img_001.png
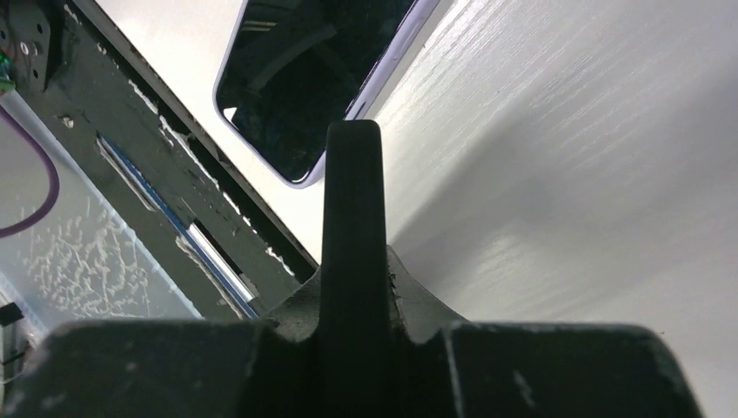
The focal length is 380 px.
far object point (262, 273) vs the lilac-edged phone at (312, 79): point (262, 273)
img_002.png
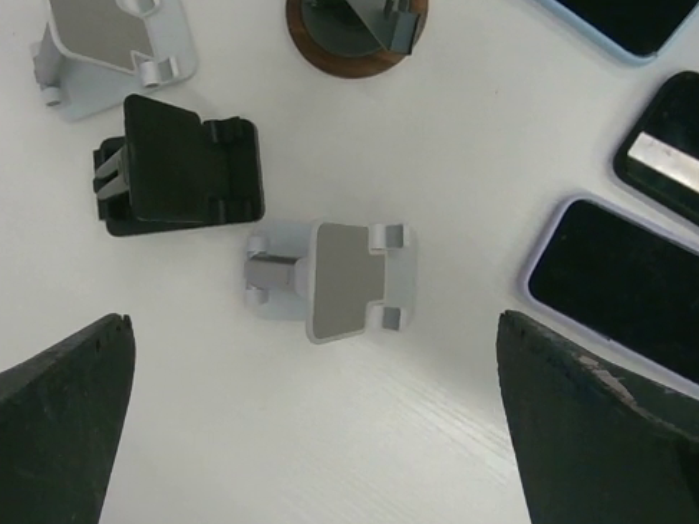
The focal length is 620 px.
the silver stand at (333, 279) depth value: 33 centimetres
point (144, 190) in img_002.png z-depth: 33 centimetres
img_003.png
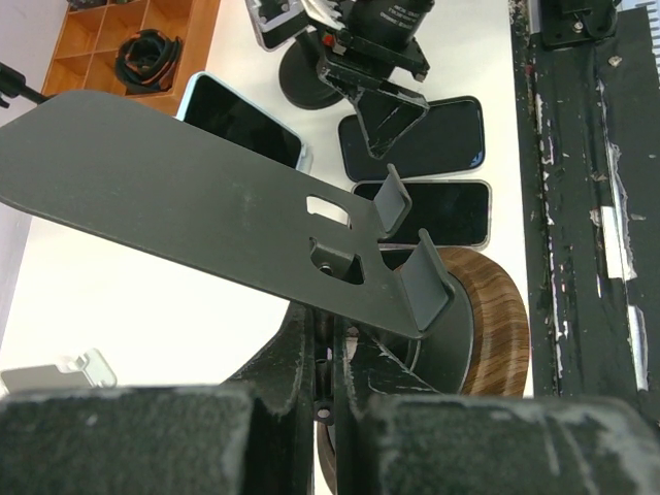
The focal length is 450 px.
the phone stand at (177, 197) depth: 10 centimetres
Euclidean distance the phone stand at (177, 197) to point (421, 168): 42 centimetres
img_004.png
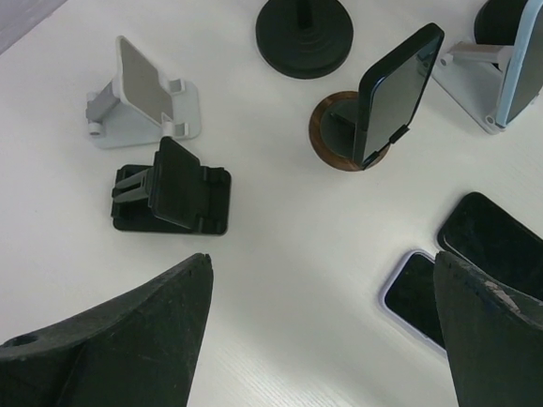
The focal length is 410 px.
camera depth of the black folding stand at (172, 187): 36 centimetres
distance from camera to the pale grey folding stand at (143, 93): 39 centimetres
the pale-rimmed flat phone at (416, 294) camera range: 40 centimetres
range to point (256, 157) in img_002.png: 41 centimetres
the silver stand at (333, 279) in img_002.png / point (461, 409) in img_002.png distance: 14 centimetres
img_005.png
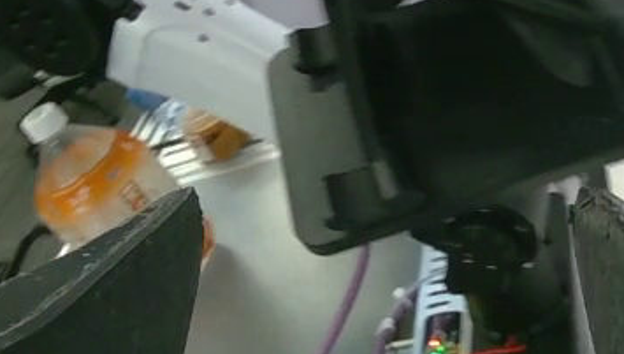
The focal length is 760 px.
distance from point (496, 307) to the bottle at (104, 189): 34 centimetres
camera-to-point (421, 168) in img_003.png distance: 49 centimetres
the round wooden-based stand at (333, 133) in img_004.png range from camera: 44 centimetres
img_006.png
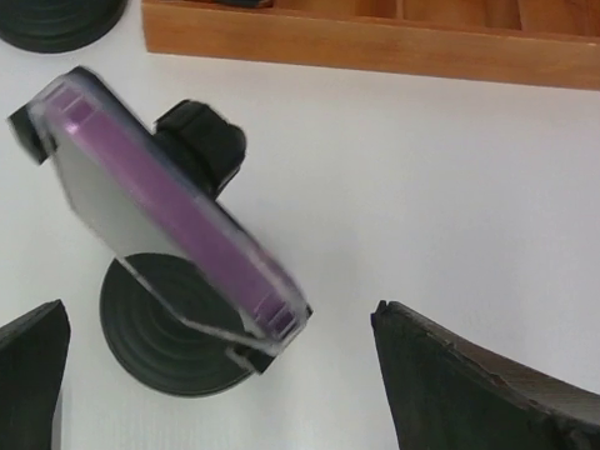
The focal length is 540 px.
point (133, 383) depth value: 31 centimetres
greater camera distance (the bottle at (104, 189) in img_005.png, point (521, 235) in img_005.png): the bottle at (104, 189) in img_005.png
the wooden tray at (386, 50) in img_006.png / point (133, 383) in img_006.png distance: 28 centimetres
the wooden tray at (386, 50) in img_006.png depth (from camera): 40 centimetres
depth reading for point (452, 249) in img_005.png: 43 centimetres
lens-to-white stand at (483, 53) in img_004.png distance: 40 centimetres
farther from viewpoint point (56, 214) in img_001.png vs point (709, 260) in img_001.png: point (56, 214) in img_001.png
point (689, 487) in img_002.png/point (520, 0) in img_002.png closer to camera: point (689, 487) in img_002.png
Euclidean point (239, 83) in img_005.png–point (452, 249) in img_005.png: 15 centimetres
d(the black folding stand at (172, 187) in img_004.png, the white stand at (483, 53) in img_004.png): 34 centimetres
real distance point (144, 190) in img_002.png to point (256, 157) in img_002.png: 10 centimetres
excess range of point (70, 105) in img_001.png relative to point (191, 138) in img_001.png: 4 centimetres
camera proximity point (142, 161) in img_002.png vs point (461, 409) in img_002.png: point (142, 161) in img_002.png
